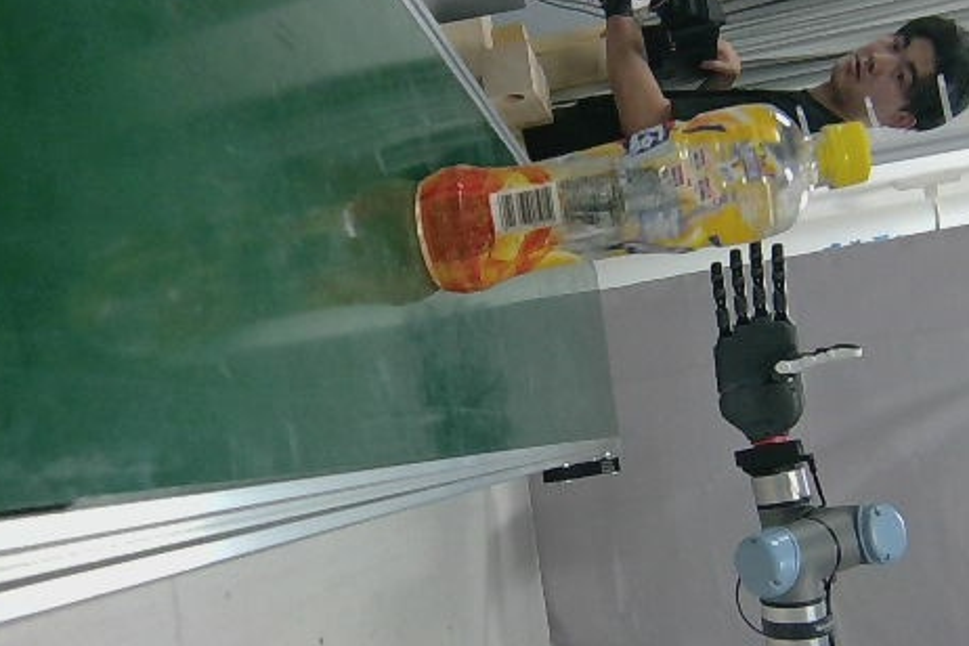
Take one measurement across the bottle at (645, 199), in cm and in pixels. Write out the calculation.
Real size ≈ 6.0 cm
Endpoints: (633, 137), (656, 250)
Size in the image = √((656 − 633)² + (250 − 137)²) = 115 px
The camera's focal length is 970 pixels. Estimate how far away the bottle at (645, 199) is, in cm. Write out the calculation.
Distance from the camera = focal length × real size ÷ size in the image = 970 × 6.0 ÷ 115 = 50.6 cm
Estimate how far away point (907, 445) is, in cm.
157.1
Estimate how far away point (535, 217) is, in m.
0.499
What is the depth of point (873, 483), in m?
1.582
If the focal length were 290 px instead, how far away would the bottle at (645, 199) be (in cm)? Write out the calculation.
Distance from the camera = focal length × real size ÷ size in the image = 290 × 6.0 ÷ 115 = 15.1 cm
